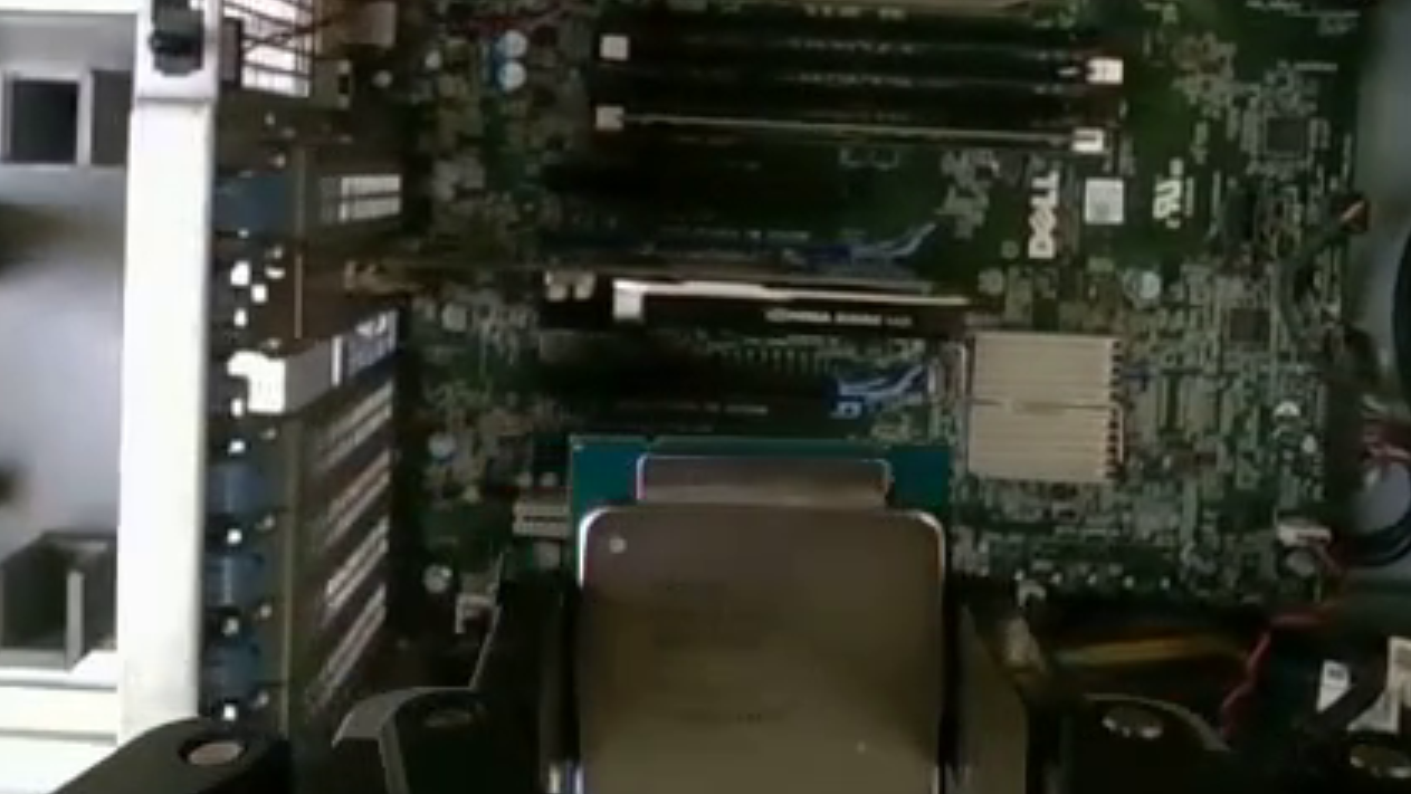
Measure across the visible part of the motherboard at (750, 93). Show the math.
Actual size: about 29.2 cm
Edges: (393, 93), (1352, 93)
Size in pixels = 1352 - 393 = 959 px
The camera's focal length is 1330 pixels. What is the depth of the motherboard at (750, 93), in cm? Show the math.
Distance from the camera = focal length * actual size / size in pixels = 1330 * 29.2 / 959 = 40.5 cm
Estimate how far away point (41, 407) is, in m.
0.43
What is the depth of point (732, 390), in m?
0.41
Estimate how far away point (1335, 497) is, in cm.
40.4
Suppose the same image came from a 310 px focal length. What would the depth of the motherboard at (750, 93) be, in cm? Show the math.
Distance from the camera = focal length * actual size / size in pixels = 310 * 29.2 / 959 = 9.4 cm
